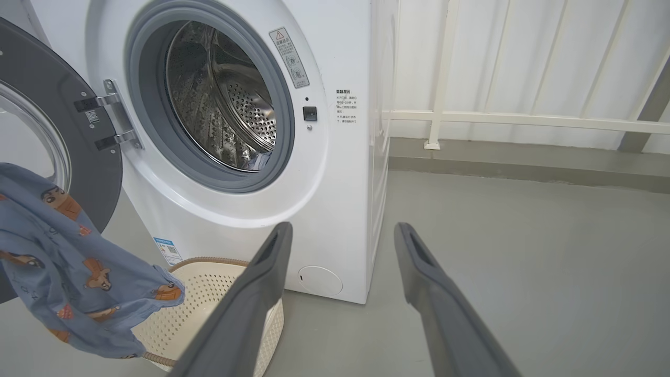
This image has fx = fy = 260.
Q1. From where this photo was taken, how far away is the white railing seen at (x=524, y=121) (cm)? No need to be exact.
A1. 98 cm, roughly.

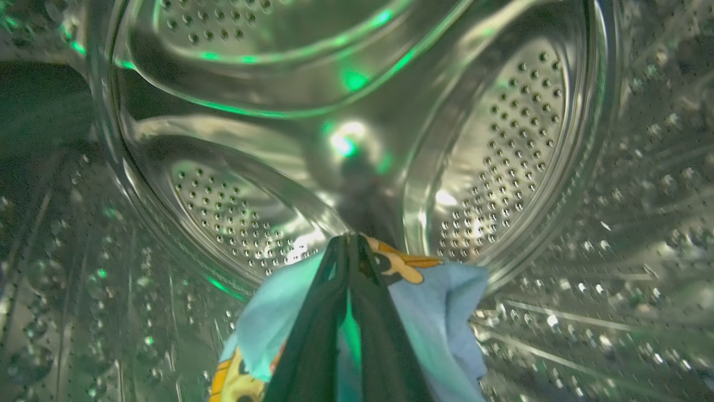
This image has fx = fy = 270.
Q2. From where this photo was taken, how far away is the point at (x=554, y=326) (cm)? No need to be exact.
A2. 25 cm, roughly.

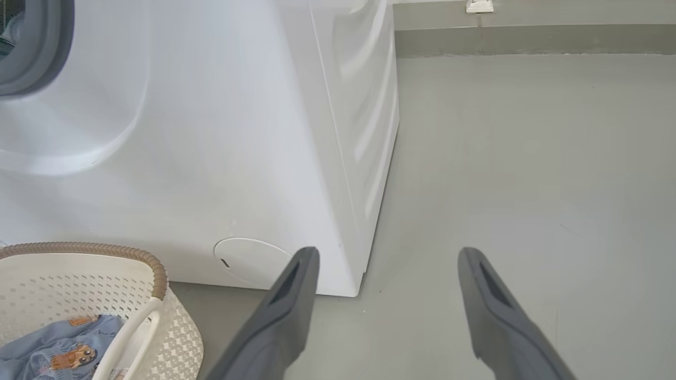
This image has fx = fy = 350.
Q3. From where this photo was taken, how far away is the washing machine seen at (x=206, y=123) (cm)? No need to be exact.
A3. 26 cm, roughly.

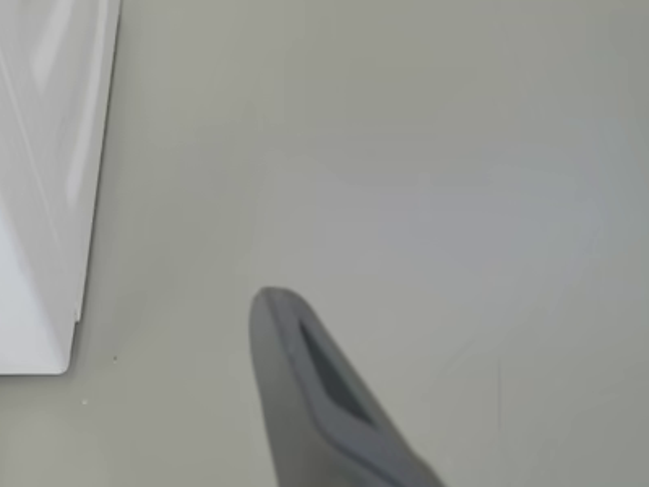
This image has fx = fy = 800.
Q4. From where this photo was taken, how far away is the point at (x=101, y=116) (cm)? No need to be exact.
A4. 54 cm, roughly.

